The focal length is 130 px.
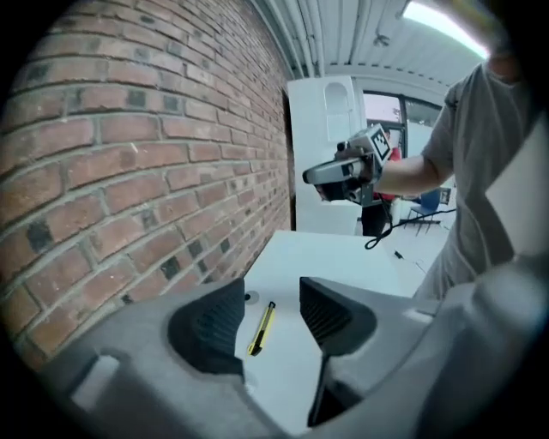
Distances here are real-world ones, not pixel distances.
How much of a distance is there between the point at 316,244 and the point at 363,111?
2537 mm

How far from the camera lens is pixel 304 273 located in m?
0.472

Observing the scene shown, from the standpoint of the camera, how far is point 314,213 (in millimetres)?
1231

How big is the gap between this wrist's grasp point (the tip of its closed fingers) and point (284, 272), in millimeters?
423

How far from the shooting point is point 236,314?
0.082 meters

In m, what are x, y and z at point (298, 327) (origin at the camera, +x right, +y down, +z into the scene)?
(0.064, 0.302, 0.291)

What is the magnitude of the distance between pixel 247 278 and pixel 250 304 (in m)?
0.125

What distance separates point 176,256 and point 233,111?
0.498 meters

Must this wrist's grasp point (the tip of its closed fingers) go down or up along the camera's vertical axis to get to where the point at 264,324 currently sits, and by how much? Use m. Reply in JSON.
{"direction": "down", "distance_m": 0.249}

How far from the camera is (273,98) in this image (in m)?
0.710

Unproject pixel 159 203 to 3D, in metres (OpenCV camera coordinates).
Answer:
(-0.227, -0.029, 0.205)

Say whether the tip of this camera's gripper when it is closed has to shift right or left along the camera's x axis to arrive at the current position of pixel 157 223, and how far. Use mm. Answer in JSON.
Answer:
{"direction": "left", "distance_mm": 237}

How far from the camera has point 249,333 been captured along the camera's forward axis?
0.285 m

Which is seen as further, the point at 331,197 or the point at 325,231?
the point at 325,231

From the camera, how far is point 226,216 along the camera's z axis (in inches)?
16.08

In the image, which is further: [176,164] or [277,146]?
[277,146]

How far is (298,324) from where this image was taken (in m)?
0.300

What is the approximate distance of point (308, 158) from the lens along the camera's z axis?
3.439ft

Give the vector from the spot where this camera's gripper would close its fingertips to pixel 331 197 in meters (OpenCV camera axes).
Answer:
(0.118, -0.099, 0.162)

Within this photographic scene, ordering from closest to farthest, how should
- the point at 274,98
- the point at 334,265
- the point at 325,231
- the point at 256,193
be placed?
1. the point at 334,265
2. the point at 256,193
3. the point at 274,98
4. the point at 325,231

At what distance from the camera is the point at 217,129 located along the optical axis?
32.8cm

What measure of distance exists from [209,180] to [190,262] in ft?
0.736

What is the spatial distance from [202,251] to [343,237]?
65.1 centimetres

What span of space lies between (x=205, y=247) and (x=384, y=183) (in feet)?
1.514

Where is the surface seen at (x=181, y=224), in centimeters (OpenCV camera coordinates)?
(-21.1, 1.4, 25.7)

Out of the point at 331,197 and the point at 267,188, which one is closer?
the point at 331,197

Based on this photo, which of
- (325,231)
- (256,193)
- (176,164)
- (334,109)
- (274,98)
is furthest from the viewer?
(325,231)
